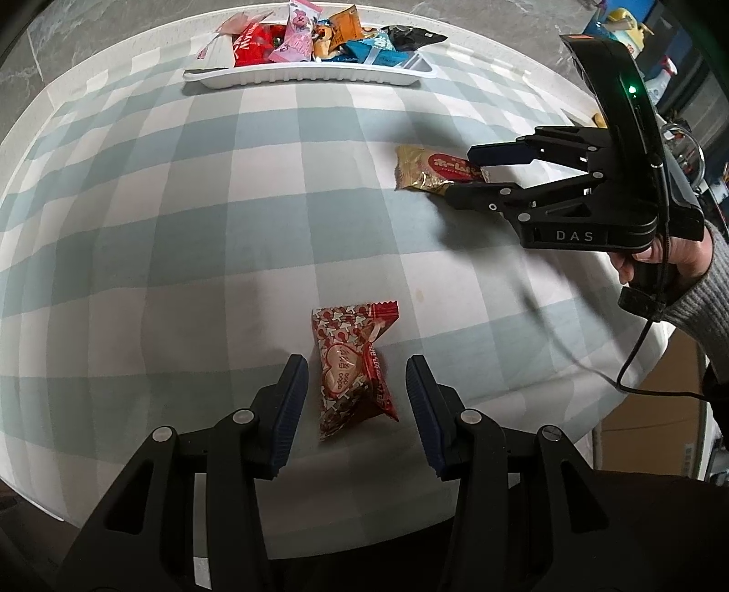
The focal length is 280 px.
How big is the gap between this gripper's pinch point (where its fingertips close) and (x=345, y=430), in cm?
3.8

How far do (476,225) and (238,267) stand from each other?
178 millimetres

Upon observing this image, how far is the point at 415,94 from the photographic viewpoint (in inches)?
10.92

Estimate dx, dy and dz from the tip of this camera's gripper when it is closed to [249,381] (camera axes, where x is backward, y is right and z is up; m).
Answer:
(-0.008, -0.056, -0.012)

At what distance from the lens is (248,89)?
229 millimetres

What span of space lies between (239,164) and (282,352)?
0.491ft

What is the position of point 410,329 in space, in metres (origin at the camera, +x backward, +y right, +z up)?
(-0.167, 0.033, -0.021)

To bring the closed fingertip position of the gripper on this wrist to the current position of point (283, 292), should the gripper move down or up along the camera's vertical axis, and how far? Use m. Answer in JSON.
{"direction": "up", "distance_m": 0.036}

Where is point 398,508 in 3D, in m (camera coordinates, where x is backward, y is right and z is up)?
(-0.124, 0.024, -0.120)

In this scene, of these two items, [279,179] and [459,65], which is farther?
[459,65]

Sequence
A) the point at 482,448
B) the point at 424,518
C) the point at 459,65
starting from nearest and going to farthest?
the point at 482,448, the point at 424,518, the point at 459,65

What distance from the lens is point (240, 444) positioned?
0.210 feet

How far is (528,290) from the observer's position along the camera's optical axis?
19.6 cm

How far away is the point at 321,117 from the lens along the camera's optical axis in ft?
0.74

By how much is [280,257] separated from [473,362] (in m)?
0.14

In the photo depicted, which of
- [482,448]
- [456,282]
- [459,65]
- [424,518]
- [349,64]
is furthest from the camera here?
[459,65]

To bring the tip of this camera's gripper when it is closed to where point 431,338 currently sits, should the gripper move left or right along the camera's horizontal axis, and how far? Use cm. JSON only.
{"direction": "right", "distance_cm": 4.7}

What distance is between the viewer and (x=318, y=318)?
153 millimetres

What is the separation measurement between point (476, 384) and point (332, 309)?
0.10m

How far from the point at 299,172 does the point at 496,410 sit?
0.22m

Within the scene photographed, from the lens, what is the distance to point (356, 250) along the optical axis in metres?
0.18

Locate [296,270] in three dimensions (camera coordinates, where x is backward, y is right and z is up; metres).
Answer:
(-0.166, -0.036, 0.014)

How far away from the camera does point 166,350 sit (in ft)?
0.44

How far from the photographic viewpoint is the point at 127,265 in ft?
0.47

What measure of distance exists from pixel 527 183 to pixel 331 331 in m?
0.28

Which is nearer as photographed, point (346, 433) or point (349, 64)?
point (346, 433)

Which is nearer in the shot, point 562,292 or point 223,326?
point 223,326
